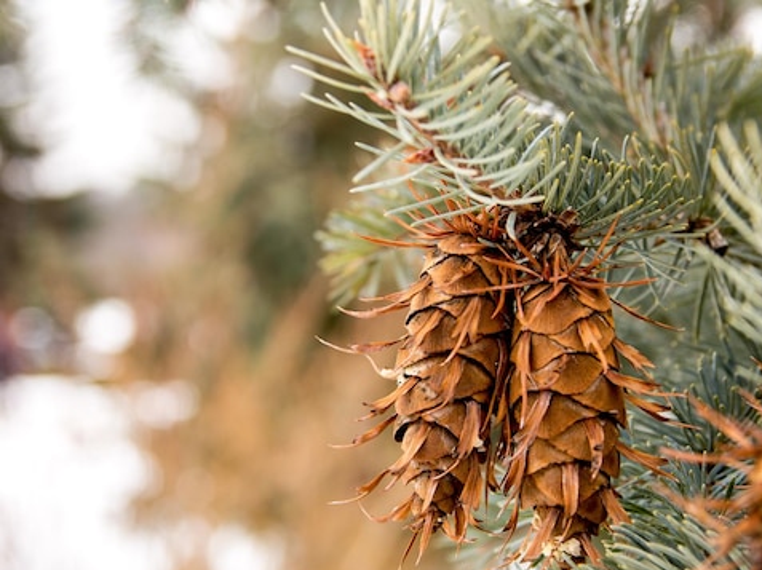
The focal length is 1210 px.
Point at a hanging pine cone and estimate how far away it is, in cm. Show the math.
Location: (444, 380)
Endpoints: (419, 556), (464, 217)
Size in the image = √((464 − 419)² + (556 − 217)²) = 342 px
Real size ≈ 6.8 cm
Distance = focal length × real size ÷ size in the image = 1210 × 6.8 ÷ 342 = 24.1 cm
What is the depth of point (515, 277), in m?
0.247
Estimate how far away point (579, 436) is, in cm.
23.6
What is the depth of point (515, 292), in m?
0.245
